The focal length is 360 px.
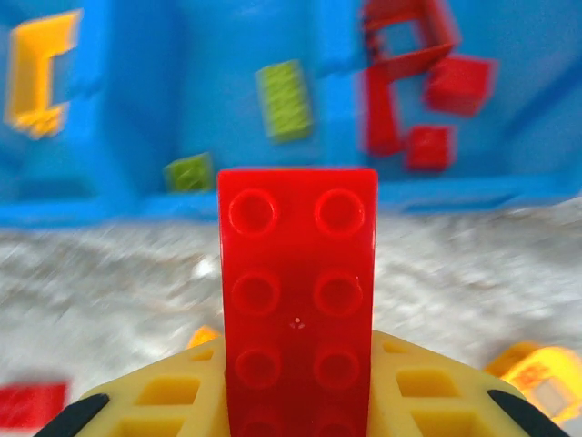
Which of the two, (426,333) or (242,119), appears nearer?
(426,333)

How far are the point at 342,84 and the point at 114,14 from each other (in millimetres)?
159

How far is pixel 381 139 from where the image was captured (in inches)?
10.75

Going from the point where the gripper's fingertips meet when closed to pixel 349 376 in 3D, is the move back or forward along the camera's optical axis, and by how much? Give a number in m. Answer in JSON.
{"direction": "back", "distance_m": 0.025}

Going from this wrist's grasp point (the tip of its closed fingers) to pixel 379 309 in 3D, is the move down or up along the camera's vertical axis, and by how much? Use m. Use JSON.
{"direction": "down", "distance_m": 0.035}

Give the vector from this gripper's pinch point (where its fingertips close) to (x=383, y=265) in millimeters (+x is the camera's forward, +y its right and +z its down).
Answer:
(186, 71, 1)

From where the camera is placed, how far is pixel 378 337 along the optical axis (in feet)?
0.28

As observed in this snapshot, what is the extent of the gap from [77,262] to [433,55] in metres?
0.35

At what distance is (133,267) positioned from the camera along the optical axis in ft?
0.99

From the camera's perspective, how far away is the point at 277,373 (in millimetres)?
72

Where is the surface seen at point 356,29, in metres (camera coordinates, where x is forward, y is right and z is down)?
(0.201, 0.036, -0.108)

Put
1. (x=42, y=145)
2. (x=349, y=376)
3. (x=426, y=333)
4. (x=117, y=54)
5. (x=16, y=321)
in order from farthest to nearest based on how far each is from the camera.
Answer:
(x=42, y=145) → (x=16, y=321) → (x=426, y=333) → (x=117, y=54) → (x=349, y=376)

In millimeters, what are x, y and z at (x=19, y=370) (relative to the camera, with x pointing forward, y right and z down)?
(291, -226, 126)

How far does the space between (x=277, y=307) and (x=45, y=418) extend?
299 mm

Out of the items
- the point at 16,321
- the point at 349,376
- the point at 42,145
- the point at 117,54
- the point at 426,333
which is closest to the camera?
the point at 349,376

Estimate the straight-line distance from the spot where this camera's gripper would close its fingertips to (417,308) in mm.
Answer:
203

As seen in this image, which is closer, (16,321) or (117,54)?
(117,54)

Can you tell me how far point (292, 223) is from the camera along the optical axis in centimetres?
7.0

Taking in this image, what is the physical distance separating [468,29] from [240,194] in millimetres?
339

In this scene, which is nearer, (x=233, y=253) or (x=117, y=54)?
(x=233, y=253)

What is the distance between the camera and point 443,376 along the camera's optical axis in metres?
0.07

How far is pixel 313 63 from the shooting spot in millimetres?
322

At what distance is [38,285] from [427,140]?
0.35 metres

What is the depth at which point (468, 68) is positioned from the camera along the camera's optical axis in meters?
0.27

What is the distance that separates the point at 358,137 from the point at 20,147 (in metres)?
0.32

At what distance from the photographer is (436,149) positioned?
0.27 meters

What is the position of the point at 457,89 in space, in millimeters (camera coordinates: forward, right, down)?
(269, 126, -99)
